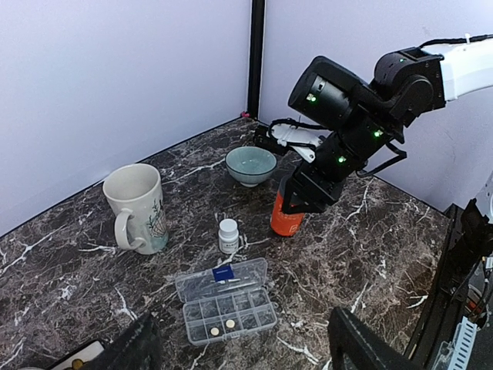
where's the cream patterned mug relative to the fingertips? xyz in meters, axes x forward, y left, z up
(0.268, 0.148, 0.022)
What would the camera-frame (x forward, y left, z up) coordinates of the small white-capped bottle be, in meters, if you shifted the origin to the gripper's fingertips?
(0.328, 0.023, -0.025)
